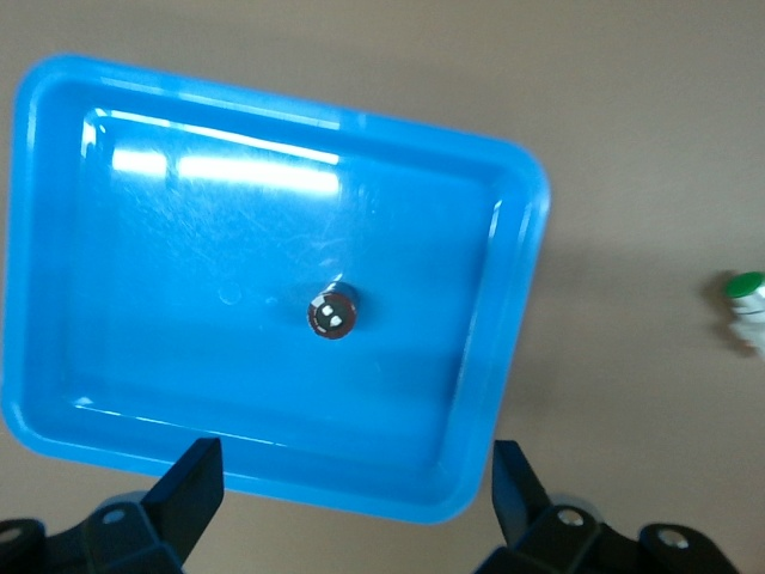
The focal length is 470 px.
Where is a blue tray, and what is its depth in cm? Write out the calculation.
Pixel: (187, 212)
Opposite edges: (9, 246), (514, 341)
Apparent size = √((514 − 9)² + (341 − 246)²) = 514 px
True size ≈ 33.2 cm
Distance from the camera = focal length × true size ÷ apparent size = 470 × 33.2 ÷ 514 = 30.4 cm
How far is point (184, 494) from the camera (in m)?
0.123
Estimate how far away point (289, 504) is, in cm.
35.7
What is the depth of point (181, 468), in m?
0.128
